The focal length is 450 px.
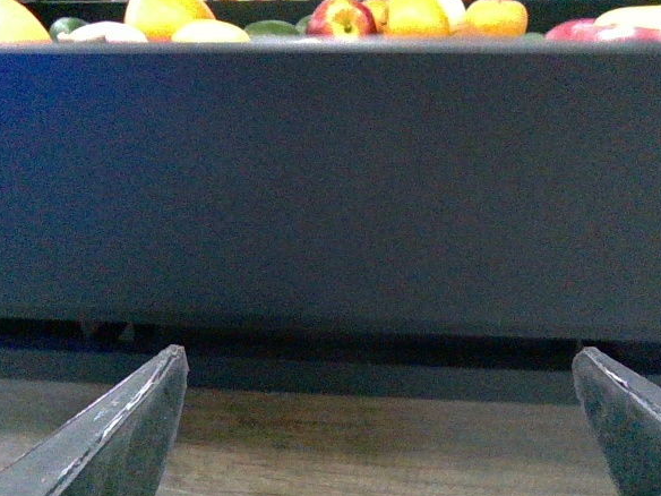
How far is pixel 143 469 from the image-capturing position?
8.2cm

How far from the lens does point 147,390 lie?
82 mm

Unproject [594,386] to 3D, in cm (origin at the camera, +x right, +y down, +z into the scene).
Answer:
(5.5, 2.9, 9.1)

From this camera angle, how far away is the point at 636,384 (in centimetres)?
8.1

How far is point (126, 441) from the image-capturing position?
76 mm

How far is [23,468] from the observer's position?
0.208 feet

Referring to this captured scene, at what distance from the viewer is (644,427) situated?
0.253 ft

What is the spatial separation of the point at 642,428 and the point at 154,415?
0.293 feet

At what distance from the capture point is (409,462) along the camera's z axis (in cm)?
43.2

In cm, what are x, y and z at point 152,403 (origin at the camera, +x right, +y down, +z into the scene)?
(-3.3, 2.9, 8.3)

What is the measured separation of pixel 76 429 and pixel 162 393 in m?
0.018

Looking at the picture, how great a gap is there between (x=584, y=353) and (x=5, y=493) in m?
0.105

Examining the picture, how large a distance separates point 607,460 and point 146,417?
0.090 m

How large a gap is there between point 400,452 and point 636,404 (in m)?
0.404

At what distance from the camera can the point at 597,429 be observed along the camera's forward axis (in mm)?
90

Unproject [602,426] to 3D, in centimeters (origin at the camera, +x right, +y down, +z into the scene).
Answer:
(5.5, 3.6, 8.8)

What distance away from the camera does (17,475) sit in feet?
0.204
